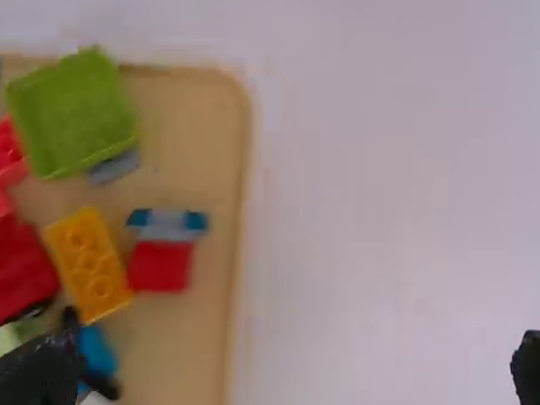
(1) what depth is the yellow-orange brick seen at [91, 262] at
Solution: Somewhere near 0.279 m.
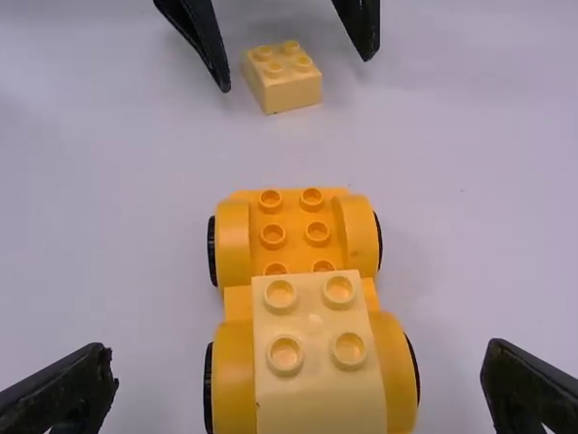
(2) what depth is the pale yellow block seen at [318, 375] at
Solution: Somewhere near 0.093 m.
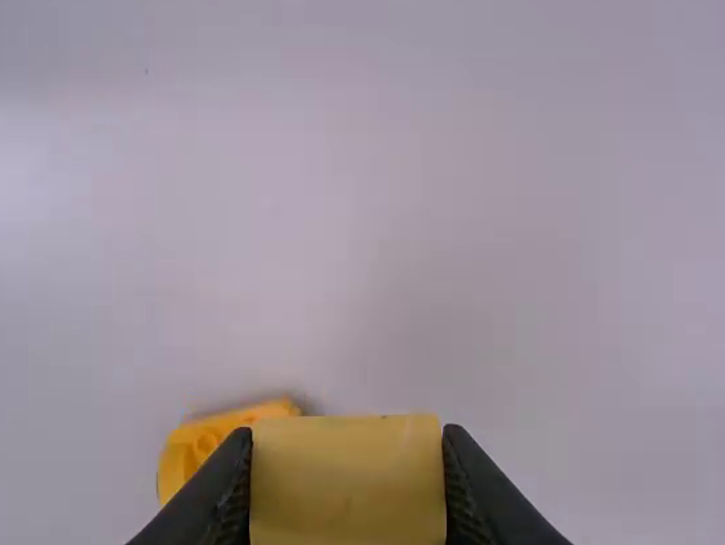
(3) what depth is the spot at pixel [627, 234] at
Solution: Somewhere near 0.208 m.
